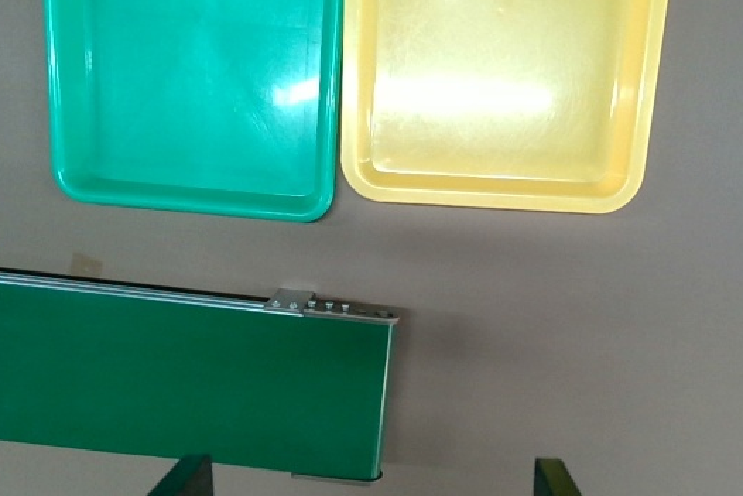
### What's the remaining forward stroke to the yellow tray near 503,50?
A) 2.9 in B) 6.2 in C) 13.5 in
C

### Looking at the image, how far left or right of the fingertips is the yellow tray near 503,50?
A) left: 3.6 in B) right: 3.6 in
B

